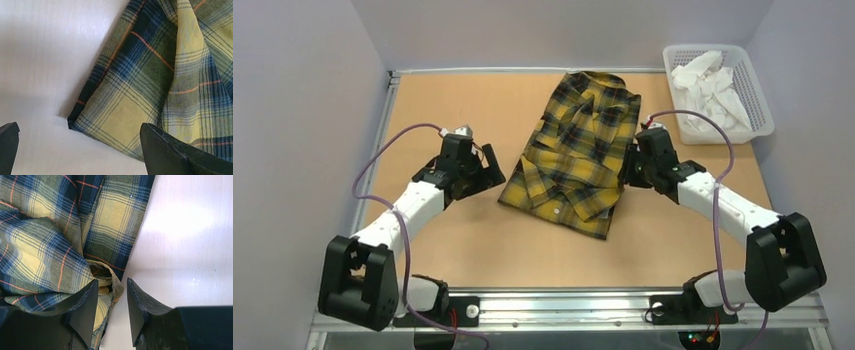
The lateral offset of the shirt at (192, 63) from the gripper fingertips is 9 centimetres right.
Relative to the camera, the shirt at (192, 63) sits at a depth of 19 centimetres.
